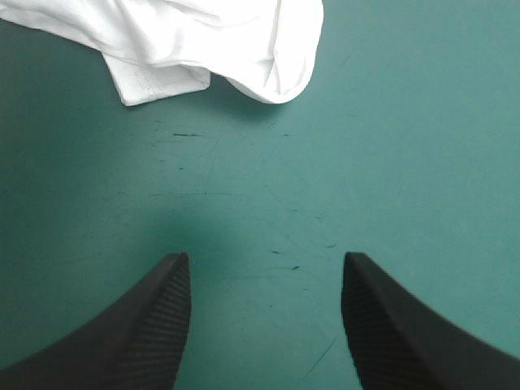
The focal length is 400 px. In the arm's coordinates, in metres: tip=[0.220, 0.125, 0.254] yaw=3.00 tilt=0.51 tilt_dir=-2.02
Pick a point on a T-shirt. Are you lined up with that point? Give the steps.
T-shirt: at (202, 40)
Where the gripper would land: (218, 248)
Error right in the image ≈ -0.018 m
Error up in the image ≈ 0.156 m
Image right, in the arm's axes = (cos(yaw), sin(yaw)) = (cos(3.00), sin(3.00)) = (-0.990, 0.141)
Image up, in the arm's axes = (-sin(yaw), cos(yaw)) = (-0.141, -0.990)
Move = error right × image right + error up × image up = -0.018 × (-0.990, 0.141) + 0.156 × (-0.141, -0.990) = (-0.004, -0.157) m
Goal = tip + move = (0.220, 0.125) + (-0.004, -0.157) = (0.216, -0.032) m
Length of the move = √((-0.004)² + (-0.157)²) = 0.157 m
Lined up (within 0.02 m)? 0.157 ≥ 0.02, so no
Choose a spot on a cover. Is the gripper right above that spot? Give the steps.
Cover: at (236, 45)
Where the gripper would land: (218, 248)
Error right in the image ≈ 0.008 m
Error up in the image ≈ 0.156 m
Image right, in the arm's axes = (cos(yaw), sin(yaw)) = (cos(3.00), sin(3.00)) = (-0.990, 0.141)
Image up, in the arm's axes = (-sin(yaw), cos(yaw)) = (-0.141, -0.990)
Move = error right × image right + error up × image up = 0.008 × (-0.990, 0.141) + 0.156 × (-0.141, -0.990) = (-0.030, -0.153) m
Goal = tip + move = (0.220, 0.125) + (-0.030, -0.153) = (0.190, -0.028) m
Length of the move = √((-0.030)² + (-0.153)²) = 0.156 m
Lined up (within 0.02 m)? 0.156 ≥ 0.02, so no
